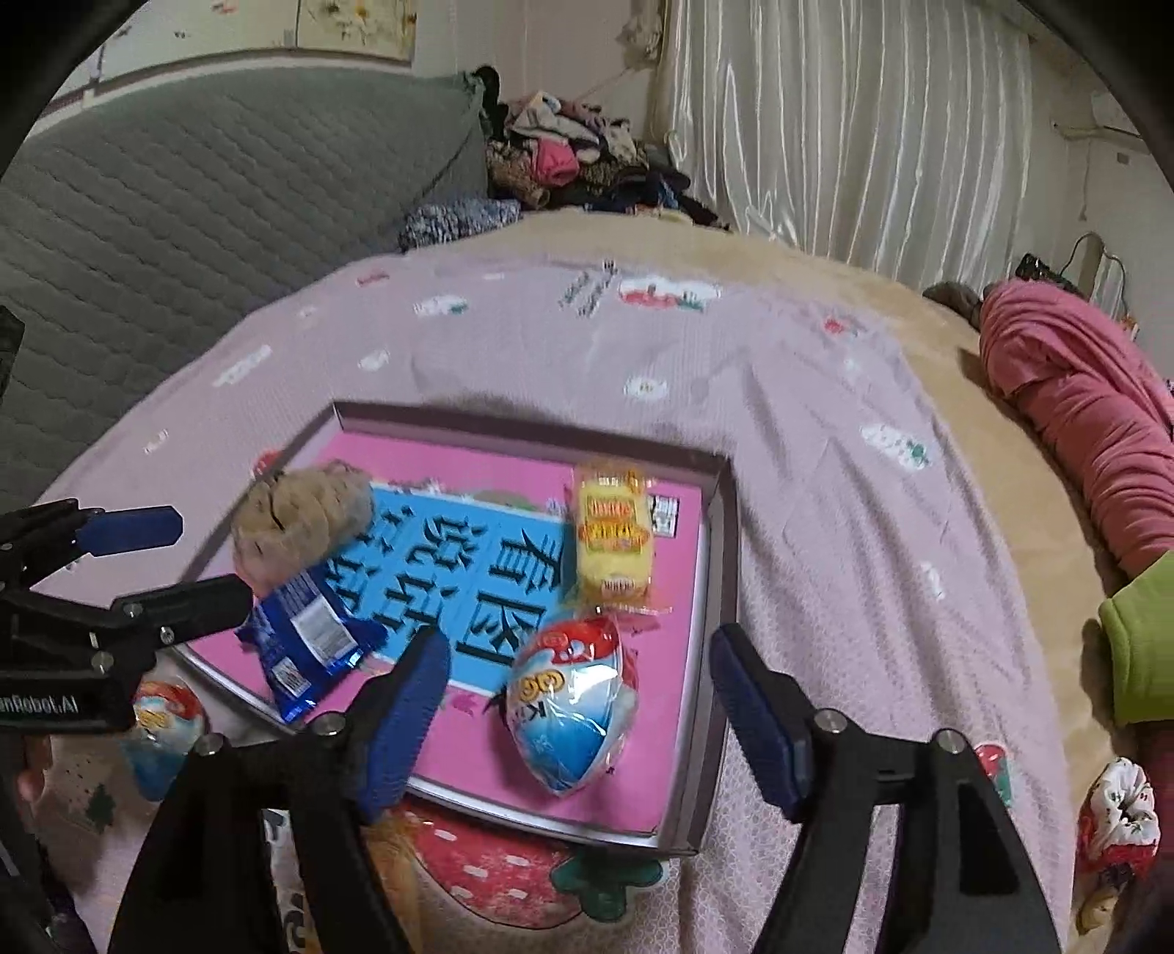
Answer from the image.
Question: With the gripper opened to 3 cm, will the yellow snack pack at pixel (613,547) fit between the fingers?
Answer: no

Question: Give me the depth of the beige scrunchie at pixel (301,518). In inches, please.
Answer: about 8.6 in

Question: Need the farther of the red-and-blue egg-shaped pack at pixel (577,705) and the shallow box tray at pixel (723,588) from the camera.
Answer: the shallow box tray

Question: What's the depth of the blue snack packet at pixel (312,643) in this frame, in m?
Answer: about 0.180 m

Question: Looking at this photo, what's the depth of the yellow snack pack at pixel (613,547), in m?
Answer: about 0.226 m

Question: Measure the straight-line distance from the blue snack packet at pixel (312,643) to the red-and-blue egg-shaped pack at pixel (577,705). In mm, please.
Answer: about 131 mm

